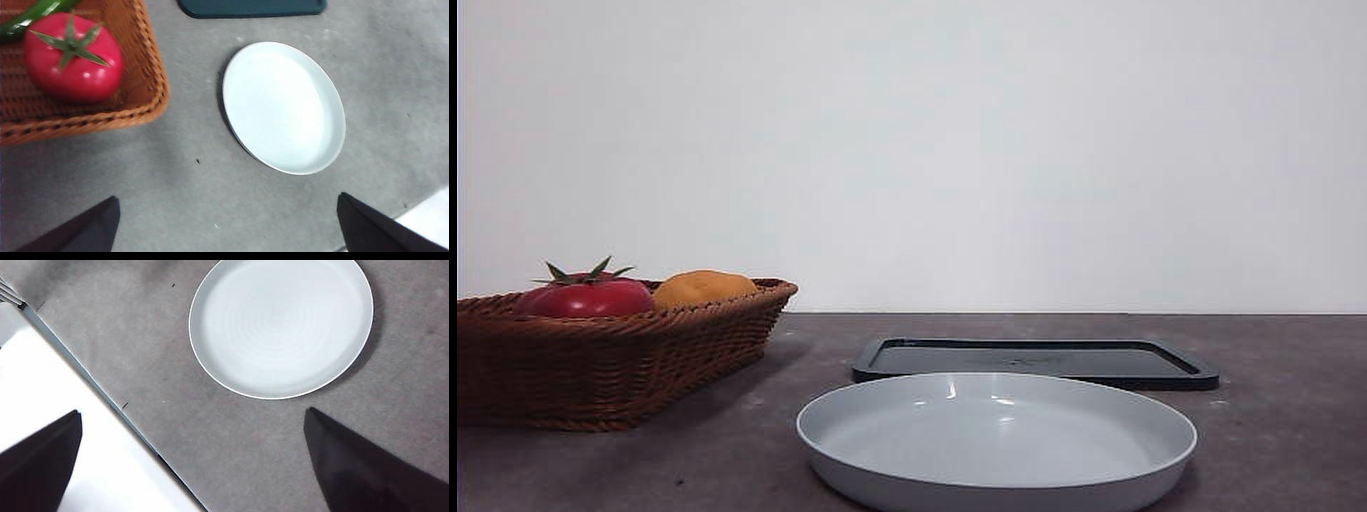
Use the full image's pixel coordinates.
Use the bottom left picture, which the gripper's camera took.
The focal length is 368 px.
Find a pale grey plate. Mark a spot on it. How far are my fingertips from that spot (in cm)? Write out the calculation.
Where the fingertips would meet: pixel (196, 420), depth ≈ 12.3 cm
Pale grey plate: pixel (283, 315), depth ≈ 38.8 cm
Forward = object depth − fingertip depth = 38.8 − 12.3 = 26.5 cm
Right of the fingertips ≈ 9.3 cm
Down from the fingertips ≈ -4.6 cm
Total distance = √(forward² + right² + down²) = √(26.5² + 9.3² + (-4.6)²) = 28.5 cm
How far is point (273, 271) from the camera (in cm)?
41.3
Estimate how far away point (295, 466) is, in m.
0.331
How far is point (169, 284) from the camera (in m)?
0.467
